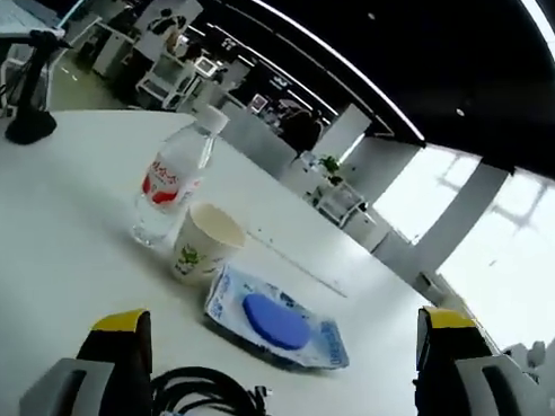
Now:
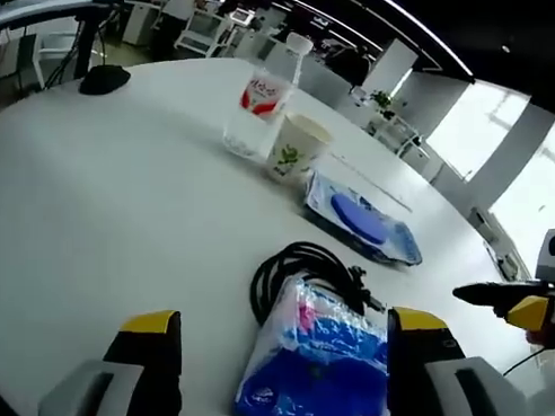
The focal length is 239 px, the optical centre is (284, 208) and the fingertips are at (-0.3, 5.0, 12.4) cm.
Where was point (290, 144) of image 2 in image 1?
[190, 244]
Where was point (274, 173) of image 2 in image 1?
[175, 271]
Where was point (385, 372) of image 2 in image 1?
out of view
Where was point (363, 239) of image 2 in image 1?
[276, 349]
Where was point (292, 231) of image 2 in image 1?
[185, 345]
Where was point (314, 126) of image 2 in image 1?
[222, 221]
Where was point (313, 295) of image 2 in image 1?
out of view
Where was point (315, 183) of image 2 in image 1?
[222, 283]
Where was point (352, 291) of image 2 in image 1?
out of view
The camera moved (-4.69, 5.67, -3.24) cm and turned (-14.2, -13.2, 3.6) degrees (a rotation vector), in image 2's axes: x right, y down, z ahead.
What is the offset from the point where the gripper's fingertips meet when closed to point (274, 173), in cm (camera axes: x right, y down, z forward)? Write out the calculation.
Match in image 1: (175, 271)
Lens distortion: too large to triangulate
Depth by eye: about 30.4 cm
Right of the camera = (x - centre x) * depth / focal length = (274 - 284) * 30.4 / 239 = -1.3 cm
Down from the camera = (y - centre y) * depth / focal length = (173 - 208) * 30.4 / 239 = -4.5 cm
From the fingertips = (right, down, depth) - fingertips = (-1.3, -4.5, 30.4) - (-0.3, 5.0, 12.4) = (-1.0, -9.5, 18.0) cm
Between the fingers? no
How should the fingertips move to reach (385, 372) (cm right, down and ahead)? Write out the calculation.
Match in image 1: out of view, so can't triangulate
Depth by eye: about 13.0 cm
Right of the camera: about 7.2 cm
Down from the camera: about 11.8 cm
From the fingertips = (right, down, depth) - fingertips = (7.2, 11.8, 13.0) - (-0.3, 5.0, 12.4) = (7.5, 6.8, 0.6) cm
Between the fingers? no
